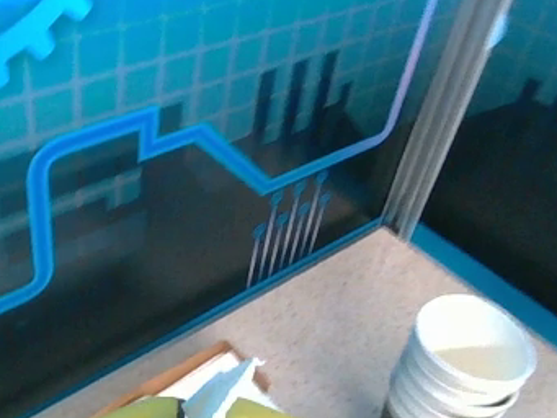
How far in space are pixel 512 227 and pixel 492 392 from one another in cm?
40.0

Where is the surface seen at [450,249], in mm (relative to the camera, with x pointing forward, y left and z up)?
(928, -235, -55)

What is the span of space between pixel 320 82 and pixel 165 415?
59.7 cm

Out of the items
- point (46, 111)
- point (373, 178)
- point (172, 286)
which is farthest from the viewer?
point (373, 178)

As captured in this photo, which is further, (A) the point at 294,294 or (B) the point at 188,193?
(A) the point at 294,294

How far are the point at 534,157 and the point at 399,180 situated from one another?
0.179 metres

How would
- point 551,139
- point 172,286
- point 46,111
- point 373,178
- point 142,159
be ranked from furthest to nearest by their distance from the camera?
point 373,178, point 551,139, point 172,286, point 142,159, point 46,111

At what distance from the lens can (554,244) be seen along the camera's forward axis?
0.824 metres

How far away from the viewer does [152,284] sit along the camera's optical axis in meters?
0.642

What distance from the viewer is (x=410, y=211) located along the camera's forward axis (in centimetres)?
93.4

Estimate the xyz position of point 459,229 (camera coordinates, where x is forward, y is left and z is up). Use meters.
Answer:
(0.913, -0.244, -0.027)

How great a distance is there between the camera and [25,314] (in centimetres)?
52.9

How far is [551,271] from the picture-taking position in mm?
839

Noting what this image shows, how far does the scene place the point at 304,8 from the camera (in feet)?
1.877

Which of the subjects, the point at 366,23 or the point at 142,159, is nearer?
the point at 142,159

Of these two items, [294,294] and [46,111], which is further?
[294,294]

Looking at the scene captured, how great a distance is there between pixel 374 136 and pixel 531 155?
18.4cm

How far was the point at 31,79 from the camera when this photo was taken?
0.409 metres

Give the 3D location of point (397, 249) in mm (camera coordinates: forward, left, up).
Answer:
(890, -157, -53)

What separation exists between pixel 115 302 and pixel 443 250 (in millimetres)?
499

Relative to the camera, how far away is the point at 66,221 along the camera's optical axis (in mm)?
505

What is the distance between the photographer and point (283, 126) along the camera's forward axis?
2.137 feet

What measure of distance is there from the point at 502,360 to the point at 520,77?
38.3 centimetres
